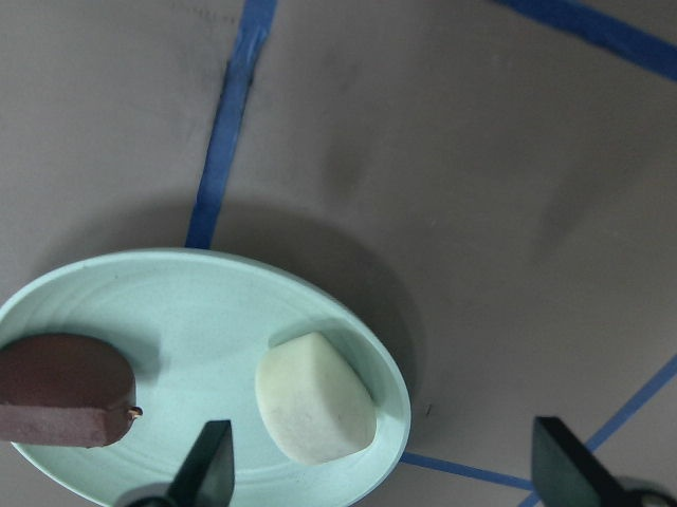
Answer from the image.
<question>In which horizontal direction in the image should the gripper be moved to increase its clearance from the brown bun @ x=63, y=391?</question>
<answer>Right</answer>
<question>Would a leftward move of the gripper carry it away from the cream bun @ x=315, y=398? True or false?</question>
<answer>False</answer>
